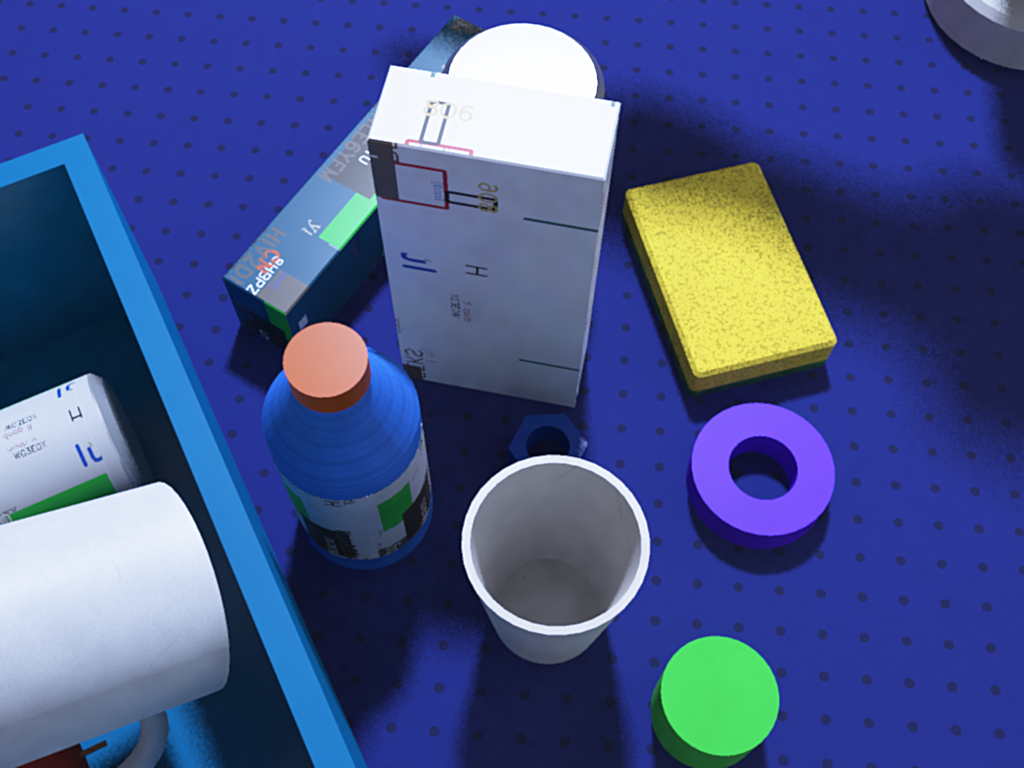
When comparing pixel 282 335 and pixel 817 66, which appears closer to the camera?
pixel 282 335

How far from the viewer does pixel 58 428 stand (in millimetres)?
494

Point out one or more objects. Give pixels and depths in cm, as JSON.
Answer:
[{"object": "cylinder", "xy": [714, 703], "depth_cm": 47.7}, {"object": "sponge", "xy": [726, 279], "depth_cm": 58.1}]

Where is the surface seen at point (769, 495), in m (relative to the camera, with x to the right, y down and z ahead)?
(0.121, 0.053, 0.557)

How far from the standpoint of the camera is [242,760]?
19.62 inches

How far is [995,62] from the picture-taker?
26.39 inches

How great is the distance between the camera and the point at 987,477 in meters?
0.56

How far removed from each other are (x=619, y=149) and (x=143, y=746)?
389mm

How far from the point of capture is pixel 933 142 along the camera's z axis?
651mm

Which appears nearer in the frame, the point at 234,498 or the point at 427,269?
the point at 234,498

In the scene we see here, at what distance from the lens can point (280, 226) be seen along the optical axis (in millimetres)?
569

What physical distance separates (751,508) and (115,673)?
0.931 feet

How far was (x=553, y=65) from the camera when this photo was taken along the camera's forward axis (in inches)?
20.88

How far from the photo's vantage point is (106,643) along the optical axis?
1.237ft

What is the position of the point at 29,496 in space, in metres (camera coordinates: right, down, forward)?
(-0.199, 0.046, 0.488)

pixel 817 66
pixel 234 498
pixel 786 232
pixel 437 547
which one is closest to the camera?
pixel 234 498

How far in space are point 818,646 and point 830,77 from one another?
328 millimetres

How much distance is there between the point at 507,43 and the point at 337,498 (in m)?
0.22
